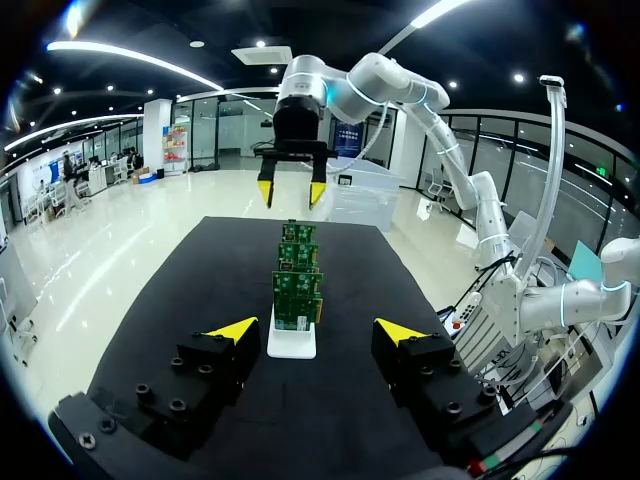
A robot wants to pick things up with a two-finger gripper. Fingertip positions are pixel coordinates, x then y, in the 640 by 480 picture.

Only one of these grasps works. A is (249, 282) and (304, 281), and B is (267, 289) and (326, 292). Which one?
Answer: B

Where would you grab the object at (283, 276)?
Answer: [[267, 291], [325, 291]]

